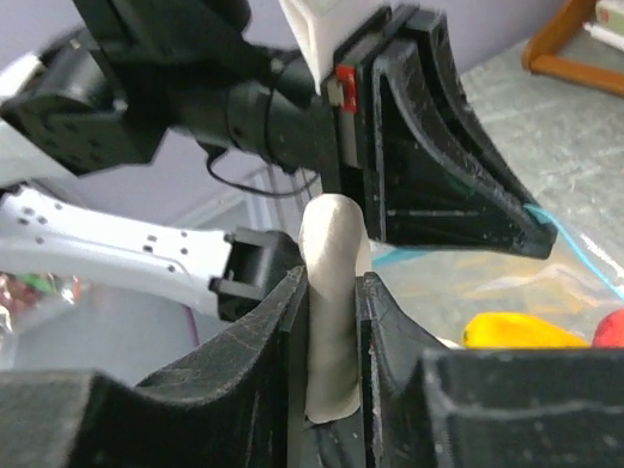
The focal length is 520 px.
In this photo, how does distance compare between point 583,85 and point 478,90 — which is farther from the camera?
point 478,90

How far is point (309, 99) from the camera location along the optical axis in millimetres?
227

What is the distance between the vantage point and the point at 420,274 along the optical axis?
1.754 feet

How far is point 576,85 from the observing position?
0.571m

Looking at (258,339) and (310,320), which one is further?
(310,320)

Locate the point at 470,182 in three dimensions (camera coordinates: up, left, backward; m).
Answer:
(0.022, -0.069, -0.220)

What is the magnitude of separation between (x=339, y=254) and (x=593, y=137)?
1.616 feet

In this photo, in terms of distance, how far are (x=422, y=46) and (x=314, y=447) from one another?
38.8 cm

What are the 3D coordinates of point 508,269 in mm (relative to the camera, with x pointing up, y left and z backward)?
(-35, -189, -486)

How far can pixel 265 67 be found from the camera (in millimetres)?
241

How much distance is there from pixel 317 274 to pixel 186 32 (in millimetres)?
140

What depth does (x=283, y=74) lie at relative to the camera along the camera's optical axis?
0.237 m

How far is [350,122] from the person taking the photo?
20.9cm

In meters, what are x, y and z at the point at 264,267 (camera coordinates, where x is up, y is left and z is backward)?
(-0.028, 0.039, -0.448)

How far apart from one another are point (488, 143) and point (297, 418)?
171 millimetres

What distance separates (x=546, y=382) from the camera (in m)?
0.032

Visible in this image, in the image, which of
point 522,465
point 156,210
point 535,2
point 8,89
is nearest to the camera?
point 522,465

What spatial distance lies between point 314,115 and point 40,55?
19.7 centimetres

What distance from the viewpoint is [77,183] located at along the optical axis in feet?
2.326

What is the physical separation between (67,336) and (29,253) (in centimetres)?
37.5

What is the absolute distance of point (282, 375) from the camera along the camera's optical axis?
9.2 centimetres

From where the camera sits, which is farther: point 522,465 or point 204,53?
point 204,53

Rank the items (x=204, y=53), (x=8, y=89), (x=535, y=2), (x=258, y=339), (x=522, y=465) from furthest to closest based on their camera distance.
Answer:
(x=535, y=2) → (x=8, y=89) → (x=204, y=53) → (x=258, y=339) → (x=522, y=465)
